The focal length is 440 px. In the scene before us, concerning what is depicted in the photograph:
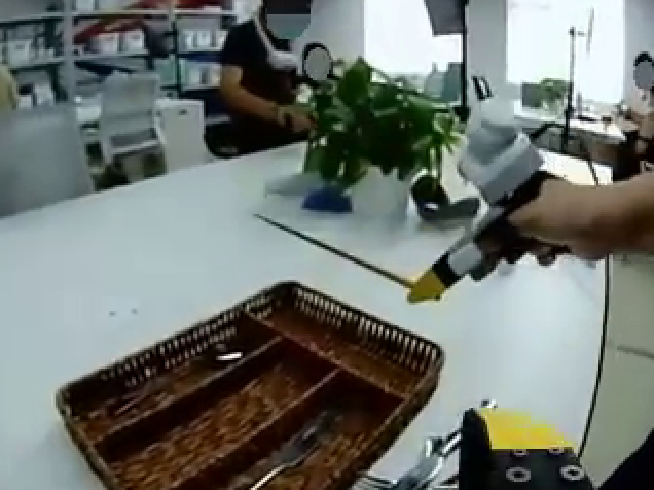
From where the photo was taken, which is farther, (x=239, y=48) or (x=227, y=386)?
(x=239, y=48)

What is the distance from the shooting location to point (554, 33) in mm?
4301

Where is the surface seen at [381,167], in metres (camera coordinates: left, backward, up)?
(-0.114, -0.877, 0.154)

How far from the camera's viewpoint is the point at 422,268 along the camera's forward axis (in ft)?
2.508

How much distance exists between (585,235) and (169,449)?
42.1 cm

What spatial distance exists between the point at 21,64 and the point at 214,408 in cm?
462.5

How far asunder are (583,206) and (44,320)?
0.678 metres

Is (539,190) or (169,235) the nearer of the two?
(539,190)

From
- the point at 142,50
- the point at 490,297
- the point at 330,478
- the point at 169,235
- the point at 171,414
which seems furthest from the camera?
the point at 142,50

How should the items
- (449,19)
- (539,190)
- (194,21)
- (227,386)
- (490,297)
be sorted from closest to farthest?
(539,190) → (227,386) → (490,297) → (449,19) → (194,21)

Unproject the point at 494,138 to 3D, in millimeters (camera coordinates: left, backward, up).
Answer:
(-149, -350, 86)

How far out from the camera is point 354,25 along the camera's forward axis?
552.7 cm

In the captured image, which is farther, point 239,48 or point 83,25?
point 83,25

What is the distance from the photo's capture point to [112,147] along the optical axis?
2.542m

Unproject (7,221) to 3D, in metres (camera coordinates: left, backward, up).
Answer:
(0.764, -0.839, 0.041)

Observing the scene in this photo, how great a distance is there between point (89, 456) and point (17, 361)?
22.5 cm

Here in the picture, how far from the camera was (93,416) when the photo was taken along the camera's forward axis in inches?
15.23

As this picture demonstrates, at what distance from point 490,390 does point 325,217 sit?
1.889 ft

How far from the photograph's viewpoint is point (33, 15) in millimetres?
3331

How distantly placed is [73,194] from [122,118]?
1.704 metres

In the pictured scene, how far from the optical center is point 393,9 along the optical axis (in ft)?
16.973

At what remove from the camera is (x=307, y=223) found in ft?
3.068

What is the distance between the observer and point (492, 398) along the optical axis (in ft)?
1.561
